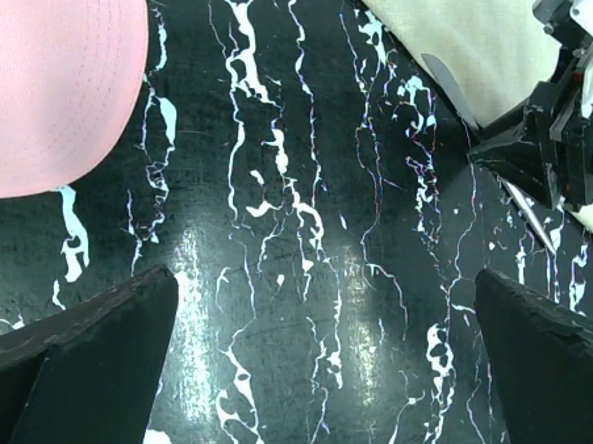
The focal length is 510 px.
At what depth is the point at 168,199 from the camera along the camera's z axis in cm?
30.7

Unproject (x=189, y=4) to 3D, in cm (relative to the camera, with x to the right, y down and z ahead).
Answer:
(-6.3, -13.0, 30.7)

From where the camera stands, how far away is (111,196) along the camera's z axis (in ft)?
0.965

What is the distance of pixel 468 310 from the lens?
40.7 cm

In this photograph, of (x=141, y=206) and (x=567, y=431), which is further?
(x=141, y=206)

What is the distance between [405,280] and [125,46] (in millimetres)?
244

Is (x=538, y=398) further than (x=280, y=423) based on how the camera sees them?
No

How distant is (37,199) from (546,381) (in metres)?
0.262

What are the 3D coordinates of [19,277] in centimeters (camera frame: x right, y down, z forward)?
(-14.4, 2.9, 27.7)

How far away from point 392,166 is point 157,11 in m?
0.186

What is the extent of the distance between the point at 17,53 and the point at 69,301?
5.12 inches

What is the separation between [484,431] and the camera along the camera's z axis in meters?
0.419

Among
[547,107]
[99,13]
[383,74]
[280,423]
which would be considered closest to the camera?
[99,13]

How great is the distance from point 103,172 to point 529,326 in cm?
24.7

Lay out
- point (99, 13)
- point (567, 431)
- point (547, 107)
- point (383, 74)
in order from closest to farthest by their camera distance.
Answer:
point (567, 431) → point (99, 13) → point (547, 107) → point (383, 74)

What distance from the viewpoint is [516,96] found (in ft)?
1.358

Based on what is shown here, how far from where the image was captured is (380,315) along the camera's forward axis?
14.63 inches

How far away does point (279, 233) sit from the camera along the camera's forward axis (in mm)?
337

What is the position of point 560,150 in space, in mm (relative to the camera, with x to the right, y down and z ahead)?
(159, -43, 295)

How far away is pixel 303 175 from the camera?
0.342 meters

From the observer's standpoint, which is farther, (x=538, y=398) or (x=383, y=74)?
(x=383, y=74)

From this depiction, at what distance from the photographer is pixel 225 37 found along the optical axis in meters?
0.317

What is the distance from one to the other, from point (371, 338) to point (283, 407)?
0.258 feet
